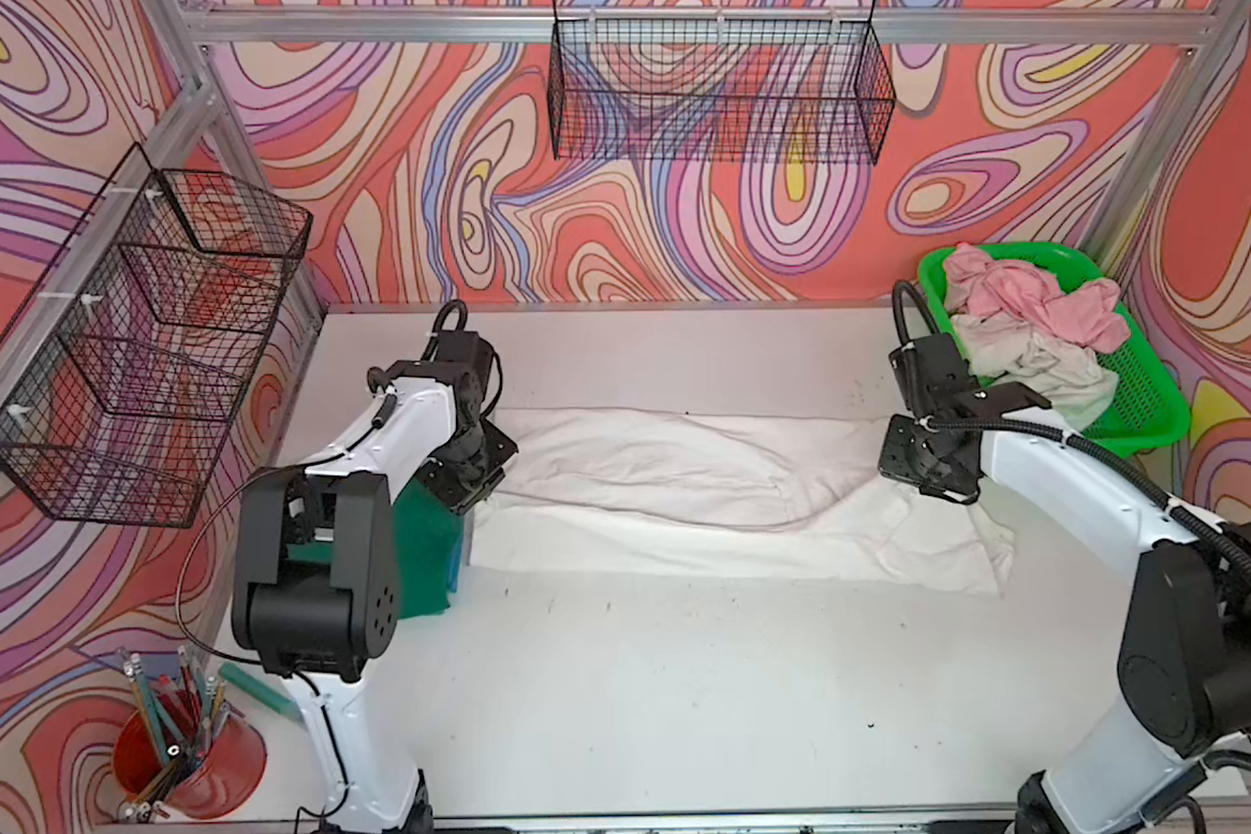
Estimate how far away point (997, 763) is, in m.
0.83
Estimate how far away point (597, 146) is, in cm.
108.0
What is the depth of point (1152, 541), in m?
0.49
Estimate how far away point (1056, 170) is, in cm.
110.9
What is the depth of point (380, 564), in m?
0.53
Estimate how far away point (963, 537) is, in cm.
95.0
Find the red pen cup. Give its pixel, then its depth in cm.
(222, 781), 78.6 cm
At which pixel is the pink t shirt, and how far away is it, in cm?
(1089, 313), 112.8 cm
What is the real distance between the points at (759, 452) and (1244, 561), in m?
0.64
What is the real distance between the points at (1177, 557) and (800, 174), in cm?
77.2
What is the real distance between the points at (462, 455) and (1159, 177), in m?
0.98
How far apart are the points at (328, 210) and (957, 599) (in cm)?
99.7
